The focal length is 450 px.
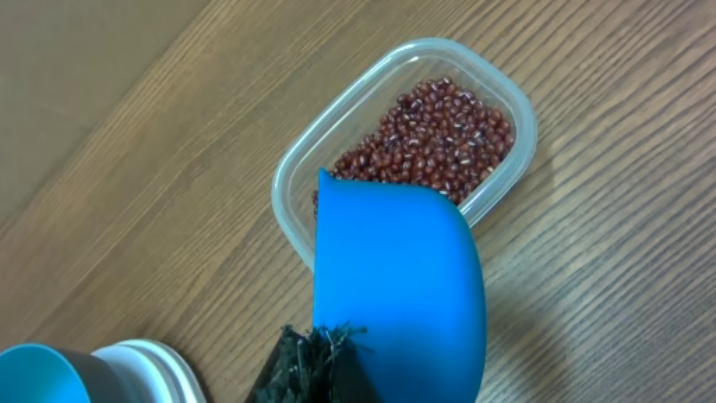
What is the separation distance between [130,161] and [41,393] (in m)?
0.231

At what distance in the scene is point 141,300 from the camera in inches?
16.03

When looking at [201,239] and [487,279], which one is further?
[201,239]

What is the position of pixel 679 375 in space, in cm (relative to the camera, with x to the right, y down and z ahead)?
(17.2, 9.4, 25.6)

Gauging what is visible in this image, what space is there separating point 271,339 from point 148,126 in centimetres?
27.3

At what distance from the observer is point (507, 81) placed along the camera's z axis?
25.7cm

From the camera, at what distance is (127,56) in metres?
0.476

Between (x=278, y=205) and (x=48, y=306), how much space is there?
13.23 inches

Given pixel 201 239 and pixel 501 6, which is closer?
pixel 501 6

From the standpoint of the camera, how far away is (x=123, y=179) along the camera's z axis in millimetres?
462

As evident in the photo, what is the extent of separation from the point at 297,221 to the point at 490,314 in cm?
13.8

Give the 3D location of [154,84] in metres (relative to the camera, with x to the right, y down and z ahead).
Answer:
(-0.226, -0.130, 0.484)

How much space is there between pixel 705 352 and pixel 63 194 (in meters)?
0.580

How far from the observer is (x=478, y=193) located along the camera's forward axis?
251mm

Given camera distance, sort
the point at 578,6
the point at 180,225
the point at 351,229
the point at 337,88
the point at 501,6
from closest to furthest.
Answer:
1. the point at 351,229
2. the point at 578,6
3. the point at 501,6
4. the point at 337,88
5. the point at 180,225

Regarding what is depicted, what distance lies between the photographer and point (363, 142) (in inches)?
12.69

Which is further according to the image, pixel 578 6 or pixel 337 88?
pixel 337 88

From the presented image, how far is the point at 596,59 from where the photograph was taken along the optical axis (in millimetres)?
316

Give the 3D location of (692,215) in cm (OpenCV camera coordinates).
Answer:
(19.2, 0.8, 27.2)

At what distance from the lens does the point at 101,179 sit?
18.71 inches

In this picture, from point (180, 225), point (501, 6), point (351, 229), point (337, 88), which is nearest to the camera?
point (351, 229)

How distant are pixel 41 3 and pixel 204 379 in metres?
0.373

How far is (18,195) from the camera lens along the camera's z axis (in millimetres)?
513
